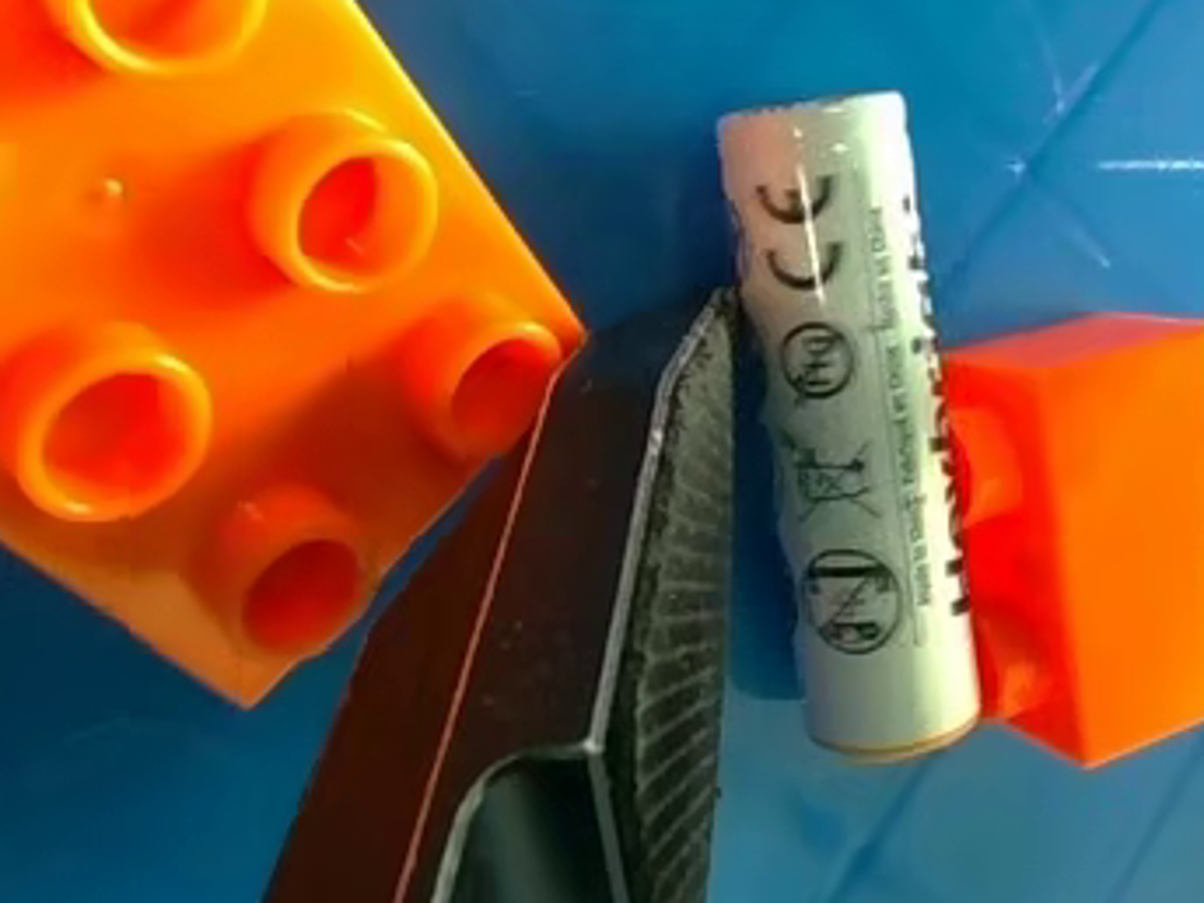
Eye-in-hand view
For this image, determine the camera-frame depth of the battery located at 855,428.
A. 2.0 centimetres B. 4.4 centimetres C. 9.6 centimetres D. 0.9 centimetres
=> C
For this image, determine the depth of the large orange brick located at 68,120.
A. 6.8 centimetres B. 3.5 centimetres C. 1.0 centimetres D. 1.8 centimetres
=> A
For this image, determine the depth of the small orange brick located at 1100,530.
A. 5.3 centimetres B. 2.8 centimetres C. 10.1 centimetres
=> C
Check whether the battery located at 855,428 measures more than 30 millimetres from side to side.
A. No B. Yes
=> A
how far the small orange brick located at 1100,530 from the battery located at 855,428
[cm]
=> 2.0 centimetres
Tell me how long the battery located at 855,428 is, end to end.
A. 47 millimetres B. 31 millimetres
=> A
